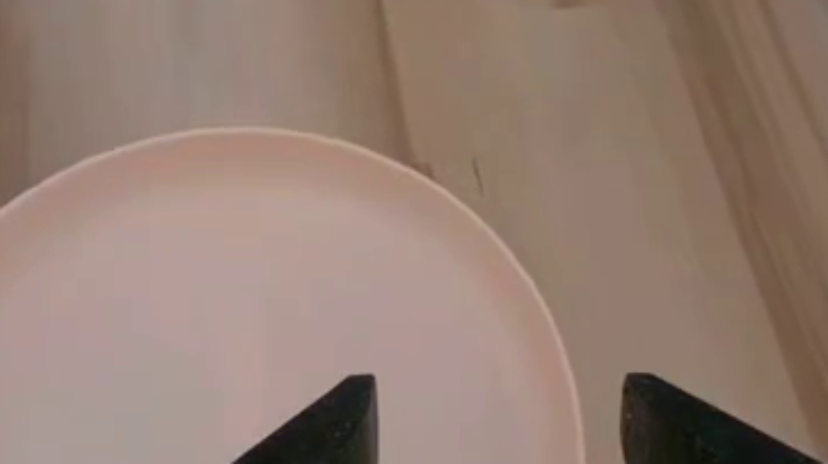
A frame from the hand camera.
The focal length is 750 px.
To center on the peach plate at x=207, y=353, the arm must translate left.
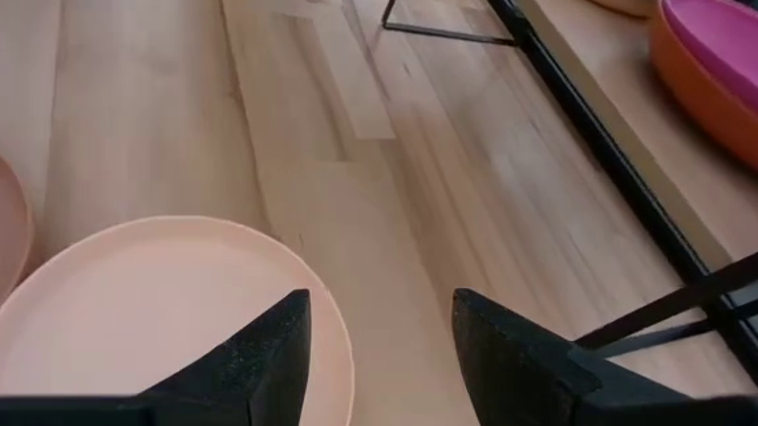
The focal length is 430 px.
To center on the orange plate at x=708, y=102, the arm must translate right.
